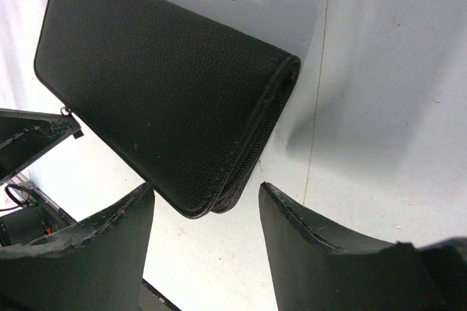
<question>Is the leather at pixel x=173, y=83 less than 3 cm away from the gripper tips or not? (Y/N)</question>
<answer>N</answer>
